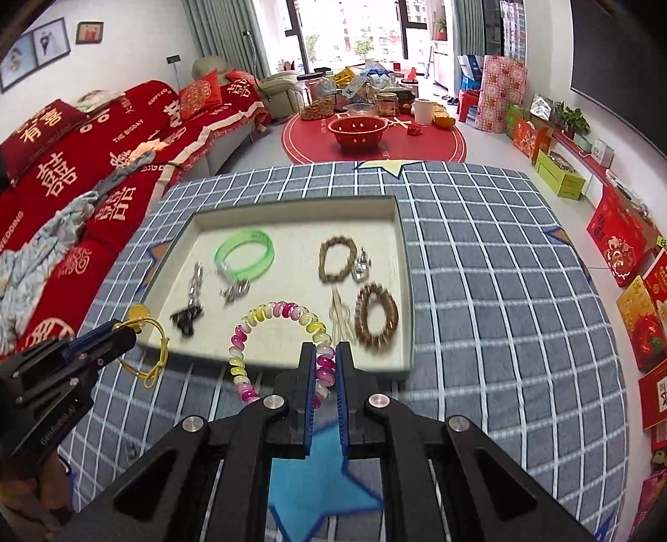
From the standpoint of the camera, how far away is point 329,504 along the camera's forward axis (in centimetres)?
13.8

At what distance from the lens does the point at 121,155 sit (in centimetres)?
111.8

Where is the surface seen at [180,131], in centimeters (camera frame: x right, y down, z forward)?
(-98.0, -93.1, 132.3)

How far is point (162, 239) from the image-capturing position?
1.240ft

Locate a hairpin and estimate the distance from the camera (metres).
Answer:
[341, 318], 0.239 metres

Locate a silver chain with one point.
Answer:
[196, 284]

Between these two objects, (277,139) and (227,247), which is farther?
(277,139)

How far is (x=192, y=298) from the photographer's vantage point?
27.3 centimetres

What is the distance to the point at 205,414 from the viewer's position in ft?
0.631

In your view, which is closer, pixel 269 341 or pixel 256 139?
pixel 269 341

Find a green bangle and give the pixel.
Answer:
(245, 254)

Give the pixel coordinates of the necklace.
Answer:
[153, 352]

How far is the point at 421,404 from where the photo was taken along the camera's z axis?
18.3 cm

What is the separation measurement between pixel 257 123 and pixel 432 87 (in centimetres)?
291.1

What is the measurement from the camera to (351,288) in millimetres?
262

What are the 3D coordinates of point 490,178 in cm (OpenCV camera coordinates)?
(27.3, -16.3, 37.6)

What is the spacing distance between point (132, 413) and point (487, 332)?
1.232ft

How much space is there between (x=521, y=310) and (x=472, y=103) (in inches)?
103.27

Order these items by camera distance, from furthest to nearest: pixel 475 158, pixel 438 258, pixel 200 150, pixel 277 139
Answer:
pixel 277 139
pixel 475 158
pixel 200 150
pixel 438 258

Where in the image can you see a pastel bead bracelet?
(275, 314)

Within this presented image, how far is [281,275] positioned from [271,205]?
0.104 meters

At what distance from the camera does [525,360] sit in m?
0.187

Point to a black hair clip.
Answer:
(186,316)
